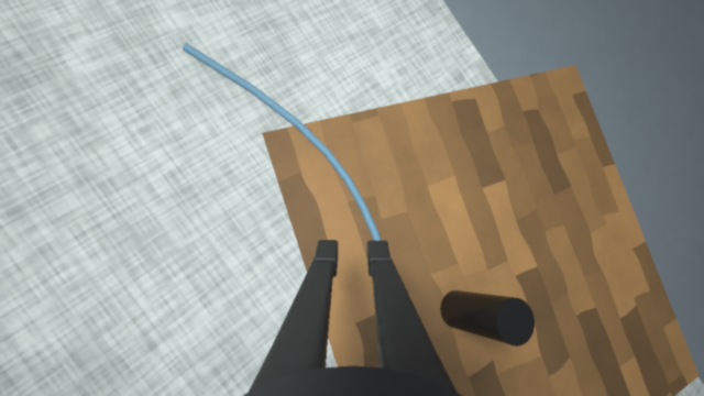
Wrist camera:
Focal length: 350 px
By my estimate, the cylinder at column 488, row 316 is 21 centimetres from the camera.
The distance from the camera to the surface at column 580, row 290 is 30 centimetres.
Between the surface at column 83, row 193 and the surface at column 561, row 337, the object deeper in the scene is the surface at column 561, row 337.
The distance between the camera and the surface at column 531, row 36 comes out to 119 centimetres.
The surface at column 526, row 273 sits 28 centimetres from the camera.
